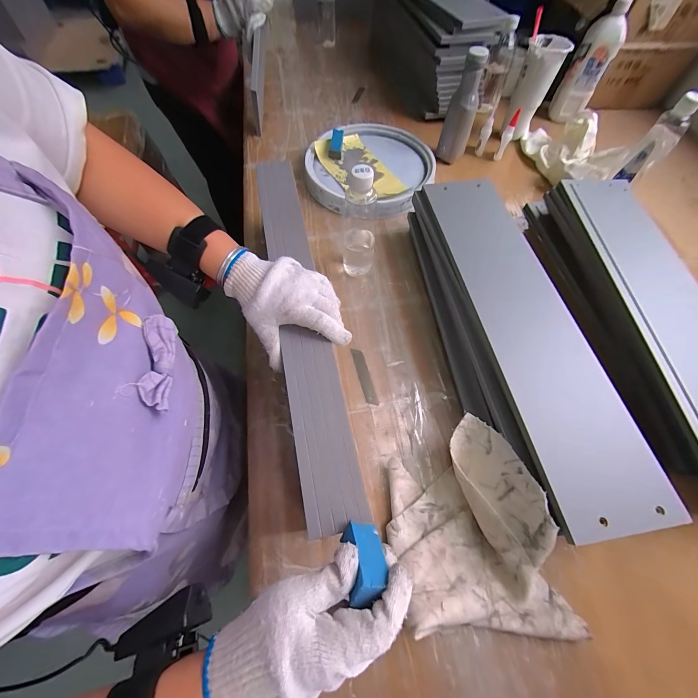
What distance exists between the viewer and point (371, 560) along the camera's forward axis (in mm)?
234

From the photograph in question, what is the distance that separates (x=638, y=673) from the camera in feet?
1.074

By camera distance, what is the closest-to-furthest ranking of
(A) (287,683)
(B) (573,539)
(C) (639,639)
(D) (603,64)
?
(A) (287,683) → (B) (573,539) → (C) (639,639) → (D) (603,64)

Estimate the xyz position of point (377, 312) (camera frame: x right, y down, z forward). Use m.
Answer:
(0.052, -0.067, 0.537)

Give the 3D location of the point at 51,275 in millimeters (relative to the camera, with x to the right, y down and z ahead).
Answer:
(-173, -43, 171)

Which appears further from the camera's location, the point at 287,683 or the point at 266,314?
the point at 266,314

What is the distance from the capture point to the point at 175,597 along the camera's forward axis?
0.255 metres

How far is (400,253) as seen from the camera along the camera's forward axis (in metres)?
0.606

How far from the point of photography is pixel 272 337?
1.149 feet

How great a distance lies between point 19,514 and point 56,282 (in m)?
0.124

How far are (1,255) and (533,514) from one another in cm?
47.8

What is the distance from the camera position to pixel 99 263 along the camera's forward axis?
0.183 meters

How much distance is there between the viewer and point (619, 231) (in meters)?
0.571

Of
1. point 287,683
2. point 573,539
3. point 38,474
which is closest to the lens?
point 38,474

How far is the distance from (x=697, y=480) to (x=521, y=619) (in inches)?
12.49

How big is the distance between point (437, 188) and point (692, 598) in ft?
2.269

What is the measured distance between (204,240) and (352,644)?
384mm

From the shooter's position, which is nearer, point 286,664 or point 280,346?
point 286,664

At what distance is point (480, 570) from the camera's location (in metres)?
0.343

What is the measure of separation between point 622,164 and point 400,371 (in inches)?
26.93

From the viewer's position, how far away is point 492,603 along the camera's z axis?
0.318m

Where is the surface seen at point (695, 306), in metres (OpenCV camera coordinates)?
(0.574, -0.071, 0.488)

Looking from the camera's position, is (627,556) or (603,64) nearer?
(627,556)
